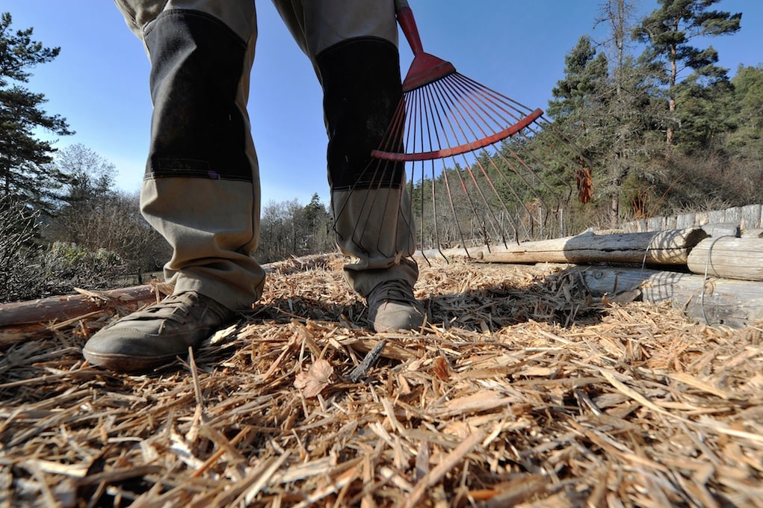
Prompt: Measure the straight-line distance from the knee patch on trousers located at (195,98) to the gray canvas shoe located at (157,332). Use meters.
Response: ~0.417 metres.

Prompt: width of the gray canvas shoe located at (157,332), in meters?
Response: ~0.093 metres.

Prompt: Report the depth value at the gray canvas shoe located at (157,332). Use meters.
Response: ~0.583 metres.

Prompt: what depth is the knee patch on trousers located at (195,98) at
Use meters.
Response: ~0.677 metres.

